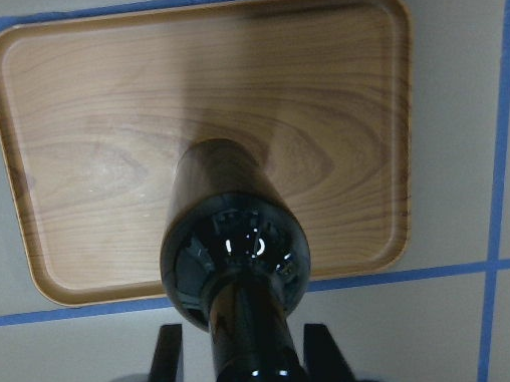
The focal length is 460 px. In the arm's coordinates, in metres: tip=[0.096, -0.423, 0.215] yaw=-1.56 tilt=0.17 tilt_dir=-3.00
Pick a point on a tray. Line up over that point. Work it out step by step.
Tray: at (299, 77)
Where the gripper would land: (241, 351)
Gap right in the image ≈ 0.064 m
Gap up in the image ≈ 0.081 m
Image right, in the arm's axes = (cos(yaw), sin(yaw)) = (cos(-1.56), sin(-1.56)) = (0.011, -1.000)
Image up, in the arm's axes = (-sin(yaw), cos(yaw)) = (1.000, 0.011)
Move = gap right × image right + gap up × image up = 0.064 × (0.011, -1.000) + 0.081 × (1.000, 0.011) = (0.082, -0.063) m
Goal = tip + move = (0.096, -0.423) + (0.082, -0.063) = (0.178, -0.486) m
Distance to move = √(0.082² + (-0.063)²) = 0.103 m
Lined up already (within 0.02 m)? 0.103 ≥ 0.02, so no
